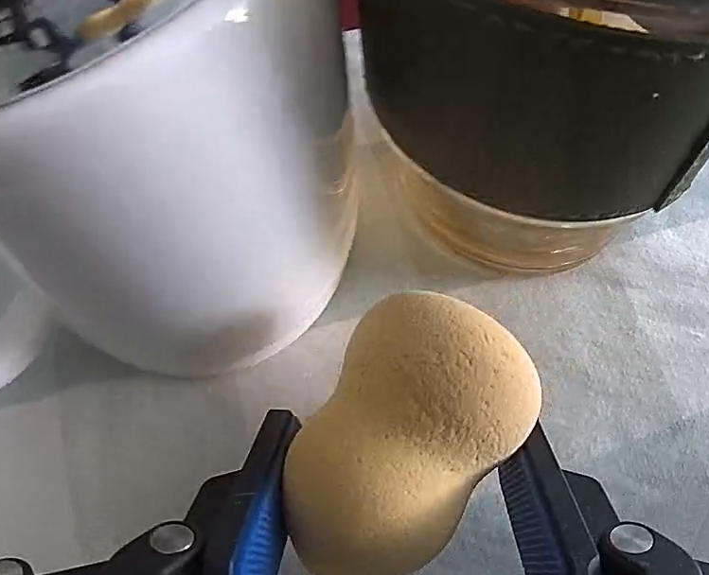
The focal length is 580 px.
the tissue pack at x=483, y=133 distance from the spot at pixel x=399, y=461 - no tissue pack in this image
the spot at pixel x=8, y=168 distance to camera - 2.6 inches
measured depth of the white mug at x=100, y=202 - 2.9 inches
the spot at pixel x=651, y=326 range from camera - 5.6 inches
